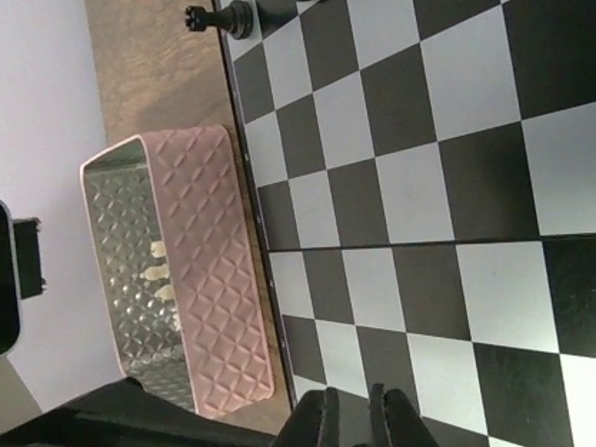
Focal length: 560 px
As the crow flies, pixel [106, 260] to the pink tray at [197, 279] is 17.0 cm.
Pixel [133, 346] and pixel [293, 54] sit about 32.6 cm from each other.
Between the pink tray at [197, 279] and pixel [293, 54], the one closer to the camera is pixel [293, 54].
